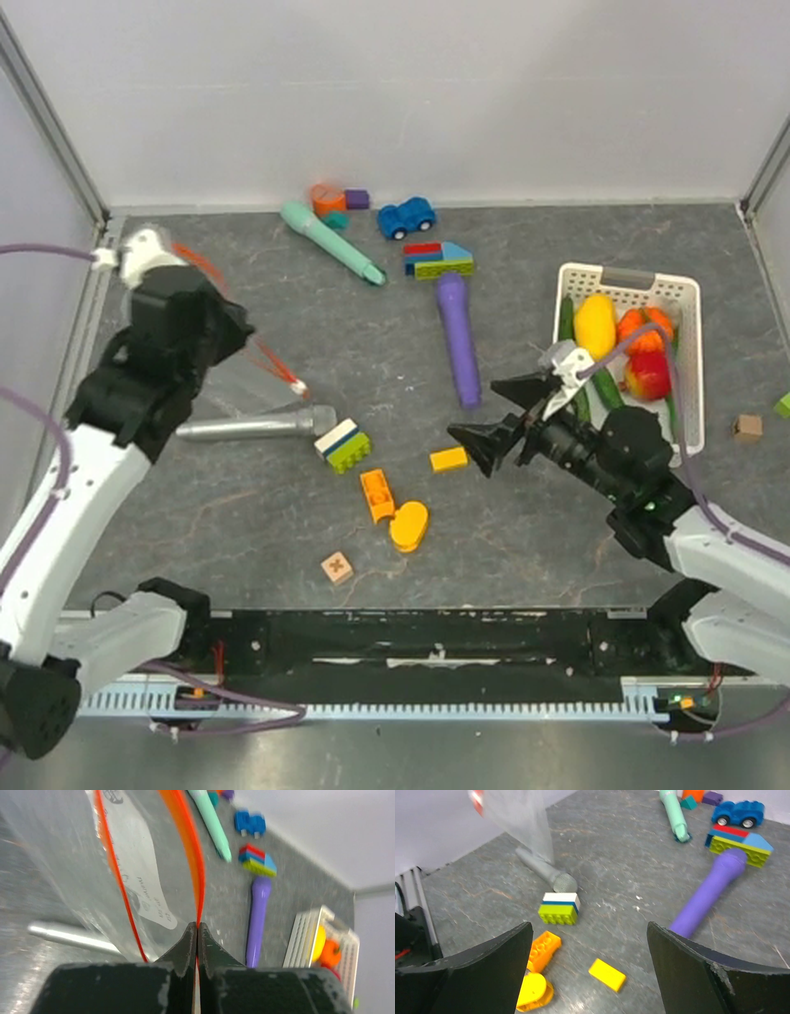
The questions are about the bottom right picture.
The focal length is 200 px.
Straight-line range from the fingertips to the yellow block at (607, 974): 0.169 metres.
